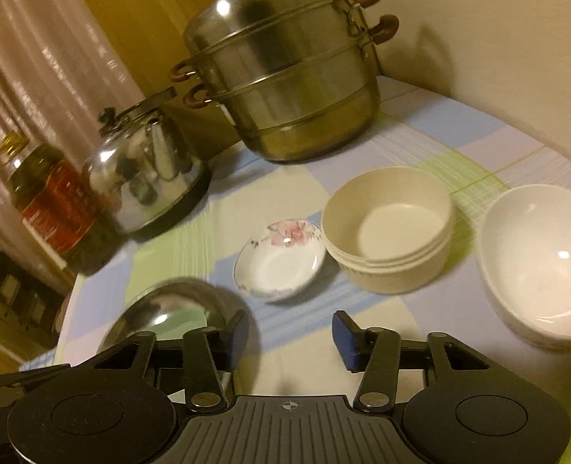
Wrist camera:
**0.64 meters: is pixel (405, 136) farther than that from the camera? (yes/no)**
No.

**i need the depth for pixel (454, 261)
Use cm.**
Around 22.3 centimeters.

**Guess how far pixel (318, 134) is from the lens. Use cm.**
Around 39.5 centimeters.

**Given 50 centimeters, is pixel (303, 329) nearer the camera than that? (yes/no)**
Yes.

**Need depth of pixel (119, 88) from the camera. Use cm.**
Around 48.6 centimeters.

